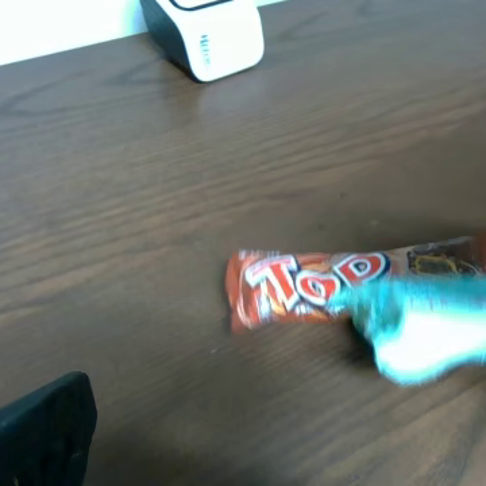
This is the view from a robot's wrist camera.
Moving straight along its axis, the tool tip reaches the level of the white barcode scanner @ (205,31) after 38.6 cm.
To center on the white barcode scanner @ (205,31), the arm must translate left.
